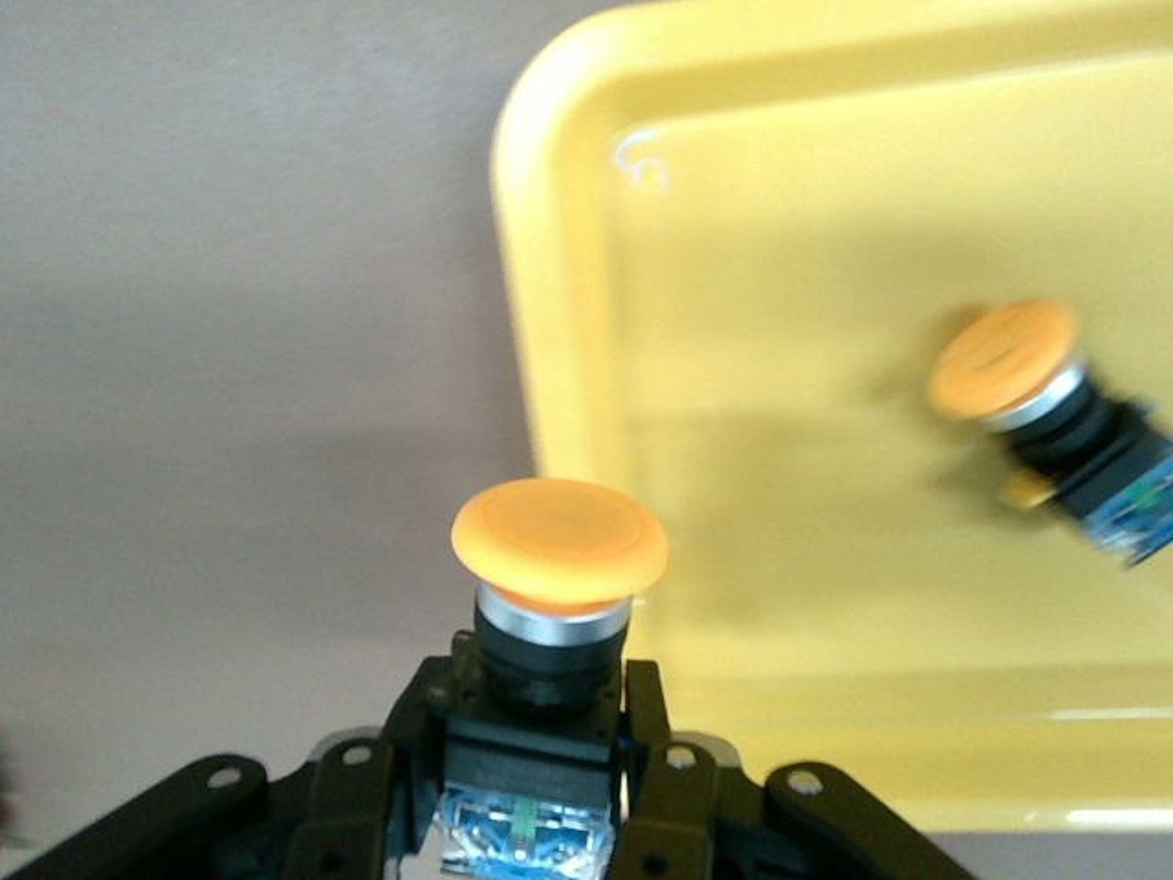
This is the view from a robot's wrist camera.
Would you mind estimating how wide the yellow button near (563, 545) is? Round it. 4 cm
Depth estimate for the yellow tray, please. Round it. 20 cm
From the camera, how far is the yellow button near (563, 545)? Round it. 12 cm
